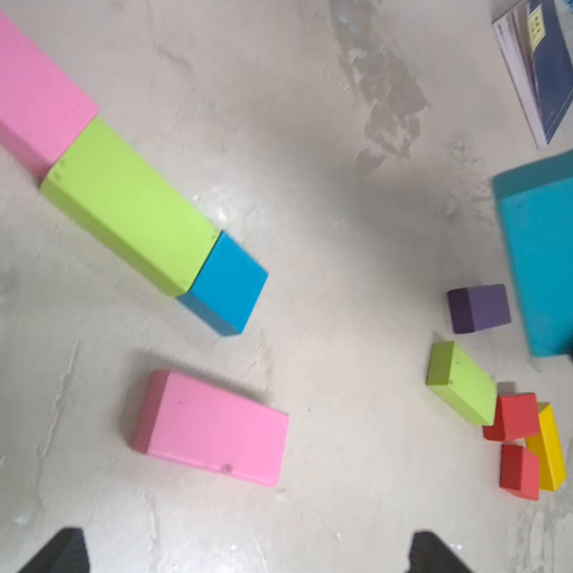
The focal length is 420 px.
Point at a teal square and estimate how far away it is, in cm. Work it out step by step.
Location: (232, 277)
Endpoints: (206, 321), (250, 255)
Apparent size = sqrt((250 - 206)^2 + (321 - 255)^2) = 79 px
Actual size: about 3.1 cm
Distance = focal length * actual size / apparent size = 420 * 3.1 / 79 = 16.5 cm
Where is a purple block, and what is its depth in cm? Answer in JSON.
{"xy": [480, 309], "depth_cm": 29.1}
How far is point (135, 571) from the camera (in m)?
0.14
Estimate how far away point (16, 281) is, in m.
0.13
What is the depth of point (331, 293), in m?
0.22
